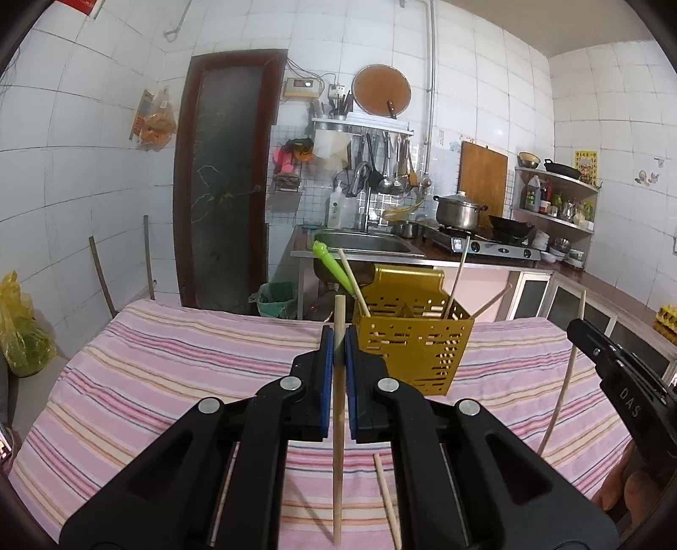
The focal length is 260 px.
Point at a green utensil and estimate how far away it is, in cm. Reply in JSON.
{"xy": [320, 251], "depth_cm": 31.1}
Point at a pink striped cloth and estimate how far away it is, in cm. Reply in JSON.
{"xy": [158, 358], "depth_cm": 31.9}
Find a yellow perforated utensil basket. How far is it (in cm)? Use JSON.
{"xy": [422, 348], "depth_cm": 30.6}
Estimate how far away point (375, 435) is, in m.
0.061
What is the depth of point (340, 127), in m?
1.310
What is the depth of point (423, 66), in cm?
127.3
